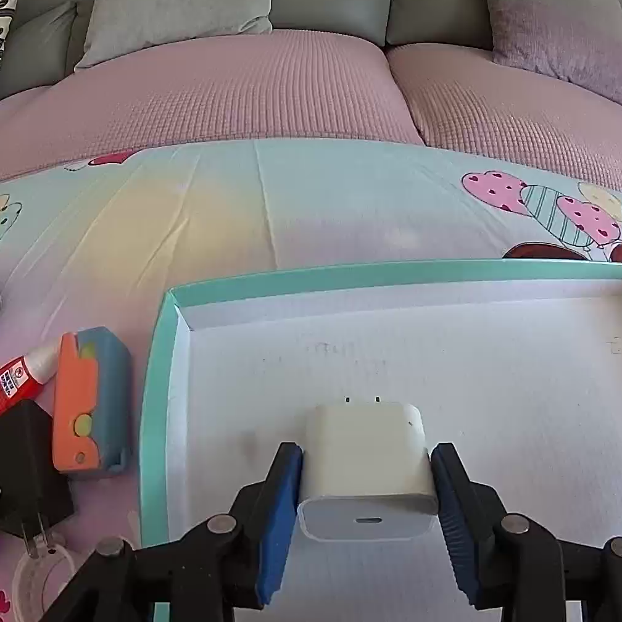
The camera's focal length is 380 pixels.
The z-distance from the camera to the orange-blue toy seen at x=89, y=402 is 13.1 centimetres.
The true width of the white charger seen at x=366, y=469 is 3.6 centimetres.
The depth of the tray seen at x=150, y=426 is 12.0 centimetres.
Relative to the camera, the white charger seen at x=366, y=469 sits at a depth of 10.2 centimetres.
